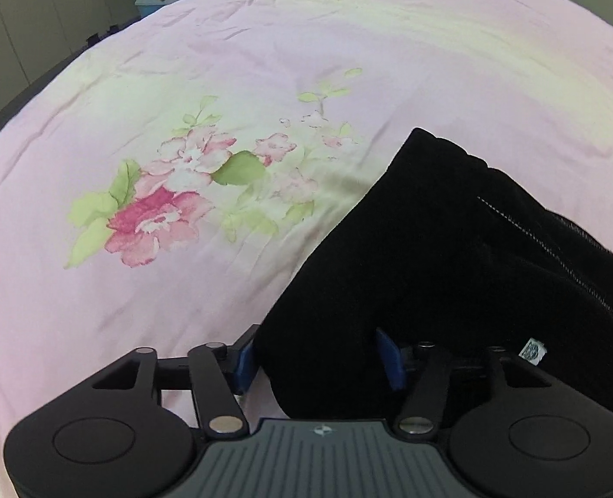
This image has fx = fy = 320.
Point [172, 34] has a depth from the camera of 0.39 m.
In this image, the depth of point [462, 124] is roughly 0.29 m.
A straight line from point [366, 32] to point [172, 34] would be 0.30 m long.
Point [275, 257] lies at roughly 0.21 m from the camera.
Along the optical axis, point [366, 32] is offset behind point [391, 95] by 0.09 m.
Of the pair point [76, 314] and point [502, 96], the one farther out is point [502, 96].
